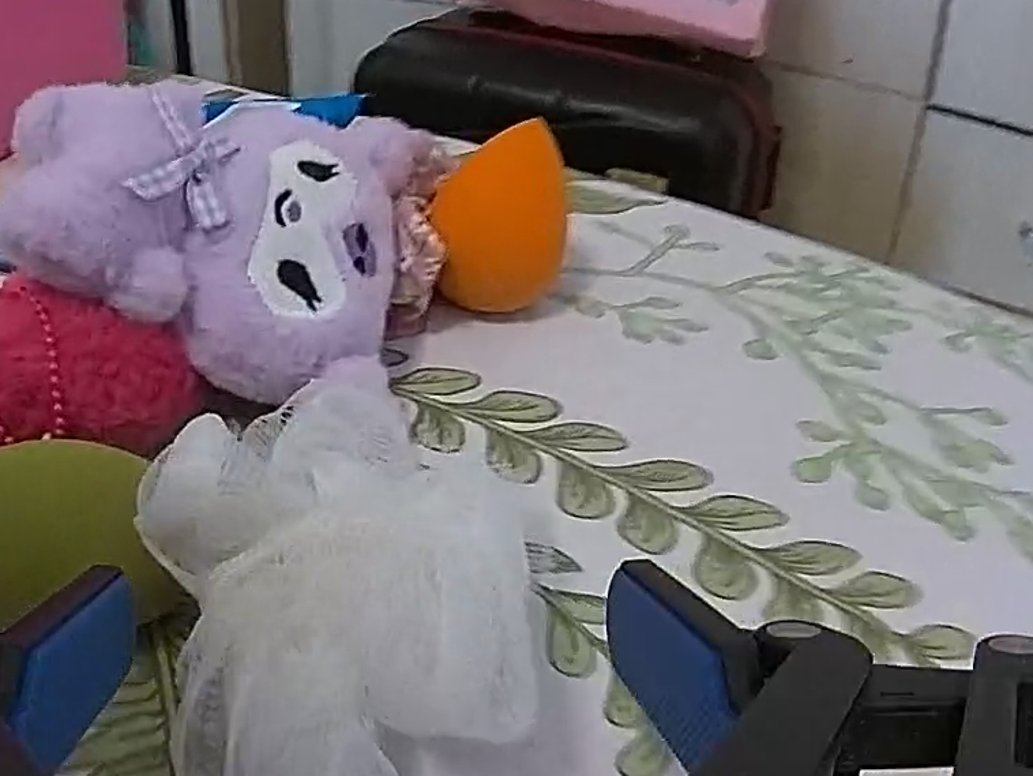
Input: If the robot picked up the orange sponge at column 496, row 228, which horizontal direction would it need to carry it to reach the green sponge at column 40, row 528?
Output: Left
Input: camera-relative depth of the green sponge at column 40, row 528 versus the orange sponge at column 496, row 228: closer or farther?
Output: Closer
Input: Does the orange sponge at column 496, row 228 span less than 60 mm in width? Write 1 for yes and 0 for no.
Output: 1
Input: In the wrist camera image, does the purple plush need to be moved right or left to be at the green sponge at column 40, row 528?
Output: Left
